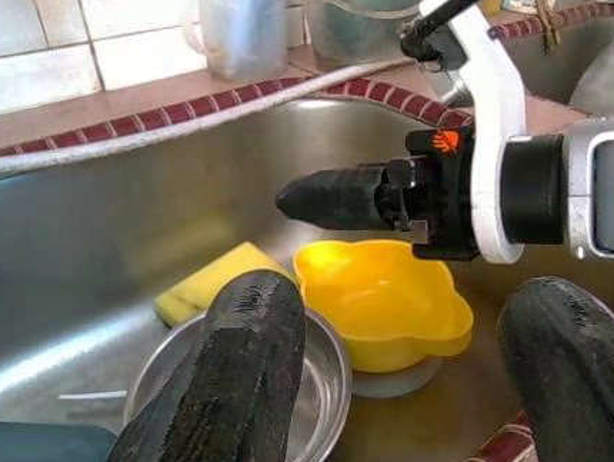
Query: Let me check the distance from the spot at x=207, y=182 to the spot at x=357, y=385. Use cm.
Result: 18.4 centimeters
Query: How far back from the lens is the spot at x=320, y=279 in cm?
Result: 41.3 centimeters
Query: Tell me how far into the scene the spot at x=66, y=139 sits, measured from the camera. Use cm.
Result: 38.2 centimeters
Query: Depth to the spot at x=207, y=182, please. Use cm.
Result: 43.5 centimeters
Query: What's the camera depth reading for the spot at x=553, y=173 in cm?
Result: 21.7 centimeters
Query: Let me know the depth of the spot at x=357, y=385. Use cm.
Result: 37.6 centimeters
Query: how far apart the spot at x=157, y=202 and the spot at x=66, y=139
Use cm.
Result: 7.0 centimeters
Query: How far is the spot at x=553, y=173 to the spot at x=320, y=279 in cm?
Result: 22.2 centimeters
